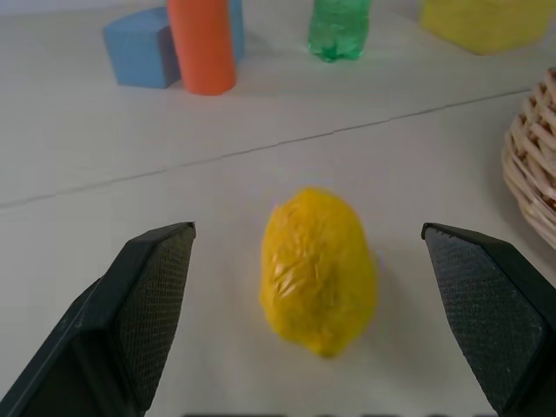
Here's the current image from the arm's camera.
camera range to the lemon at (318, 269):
12.9 cm
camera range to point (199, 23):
26.2 cm
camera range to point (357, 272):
13.3 cm
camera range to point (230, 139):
25.5 cm
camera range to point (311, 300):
12.7 cm
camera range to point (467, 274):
7.9 cm
